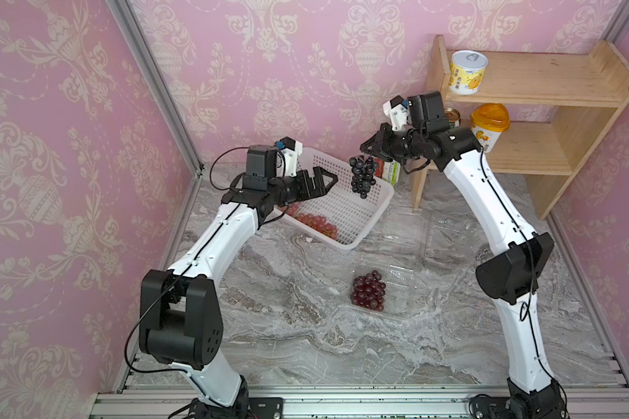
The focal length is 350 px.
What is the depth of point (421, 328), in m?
0.876
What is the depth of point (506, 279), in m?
0.564
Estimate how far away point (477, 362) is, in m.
0.830
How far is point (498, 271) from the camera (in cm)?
57.6
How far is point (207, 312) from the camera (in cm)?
46.0
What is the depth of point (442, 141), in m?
0.628
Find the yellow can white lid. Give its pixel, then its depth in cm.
(467, 68), 72.8 cm
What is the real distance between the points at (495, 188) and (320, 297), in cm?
54.0
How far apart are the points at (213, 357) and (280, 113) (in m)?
0.778
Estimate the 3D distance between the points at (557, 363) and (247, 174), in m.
0.827
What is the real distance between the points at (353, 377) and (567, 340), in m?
0.531
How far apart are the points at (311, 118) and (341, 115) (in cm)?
9.4
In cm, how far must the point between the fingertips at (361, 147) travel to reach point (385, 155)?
10.1
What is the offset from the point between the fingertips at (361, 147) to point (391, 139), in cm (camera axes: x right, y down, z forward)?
6.2, -0.4, -9.1
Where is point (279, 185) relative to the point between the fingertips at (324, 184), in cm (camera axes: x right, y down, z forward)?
-8.5, 0.9, -12.7
